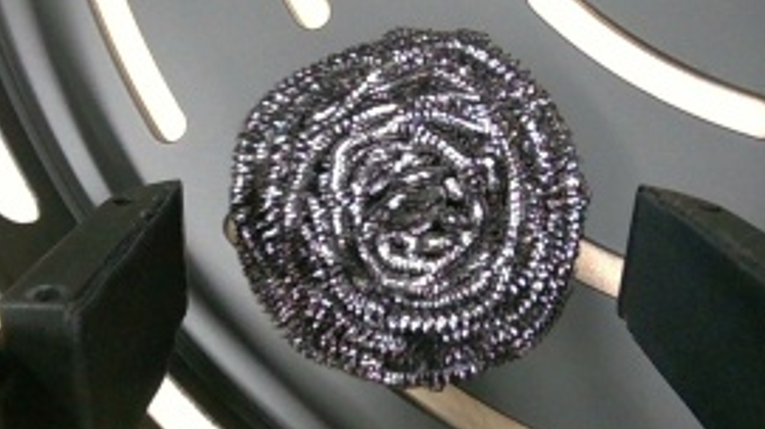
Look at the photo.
Operator: What width must the gripper clear to close on the round steel-wool scourer @ (413, 198)?
Robot: About 5.6 cm across.
